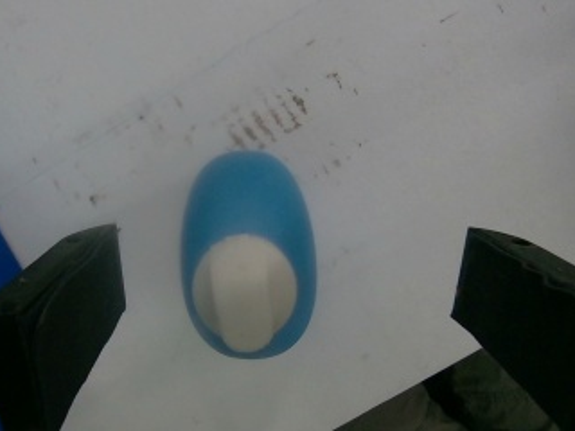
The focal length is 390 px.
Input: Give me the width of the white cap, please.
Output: 3.2 cm.
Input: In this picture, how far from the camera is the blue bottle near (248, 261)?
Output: 11.9 cm.
